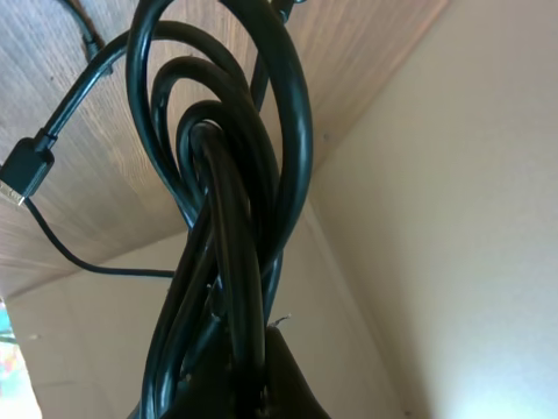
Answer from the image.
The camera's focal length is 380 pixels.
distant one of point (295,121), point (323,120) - point (323,120)
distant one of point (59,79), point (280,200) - point (59,79)
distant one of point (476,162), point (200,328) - point (476,162)
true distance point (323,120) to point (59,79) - 39.8 centimeters
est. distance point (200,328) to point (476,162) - 45.4 centimeters
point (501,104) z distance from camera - 40.1 centimeters
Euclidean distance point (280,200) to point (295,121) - 1.8 centimeters
